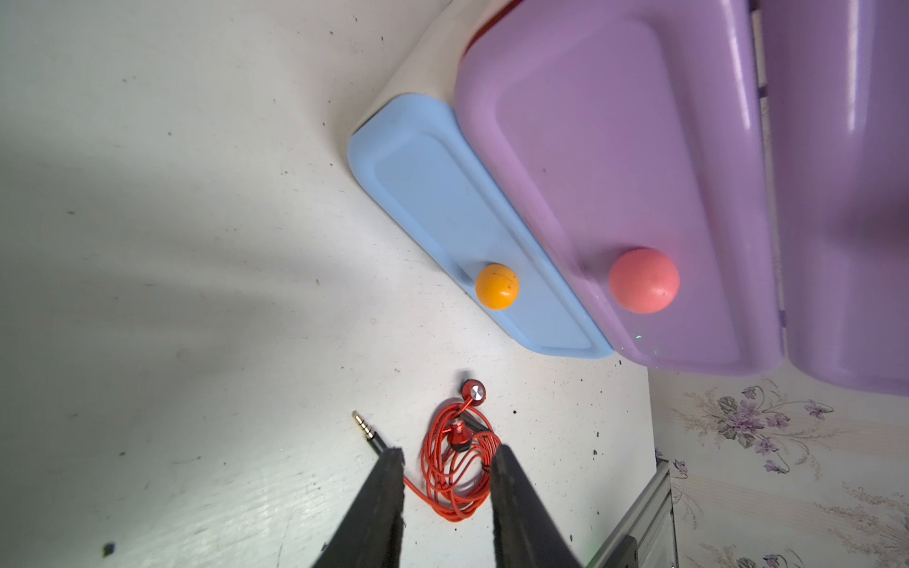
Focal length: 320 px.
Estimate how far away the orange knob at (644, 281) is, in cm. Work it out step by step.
True span ≈ 2.4 cm
Edges: (644, 248), (644, 313)
Span in pixels = 313 - 248 = 65 px
Distance from the camera = focal length × true span / span in pixels = 320 × 2.4 / 65 = 11.8 cm
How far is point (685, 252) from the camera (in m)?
0.120
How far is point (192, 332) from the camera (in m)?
0.117
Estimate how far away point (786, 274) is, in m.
0.114
